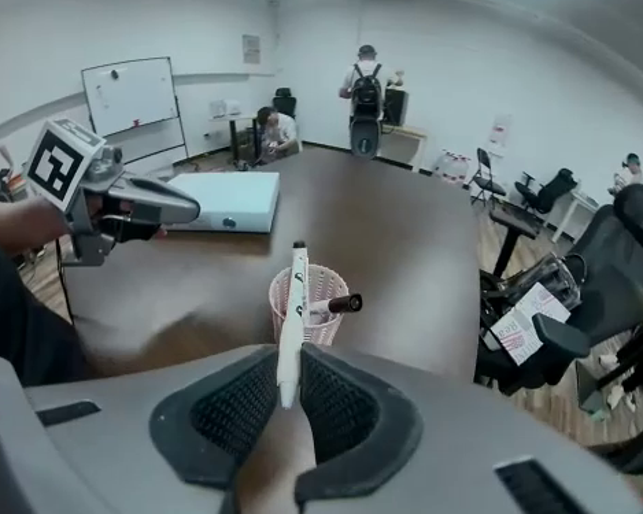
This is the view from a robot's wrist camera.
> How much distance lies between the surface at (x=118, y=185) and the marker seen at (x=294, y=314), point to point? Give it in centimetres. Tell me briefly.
Estimated: 22.6 cm.
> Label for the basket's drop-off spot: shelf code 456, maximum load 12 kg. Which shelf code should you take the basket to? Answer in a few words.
Shelf code 456
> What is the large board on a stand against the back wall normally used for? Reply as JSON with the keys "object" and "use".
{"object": "whiteboard", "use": "writing and drawing notes that can be wiped off"}
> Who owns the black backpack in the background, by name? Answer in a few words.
Can't tell from the photo
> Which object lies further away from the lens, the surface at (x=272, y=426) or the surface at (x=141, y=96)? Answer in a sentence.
That's the surface at (x=141, y=96).
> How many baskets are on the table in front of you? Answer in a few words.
One basket
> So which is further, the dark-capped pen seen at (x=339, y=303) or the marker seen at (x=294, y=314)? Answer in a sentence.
I'd go with the dark-capped pen.
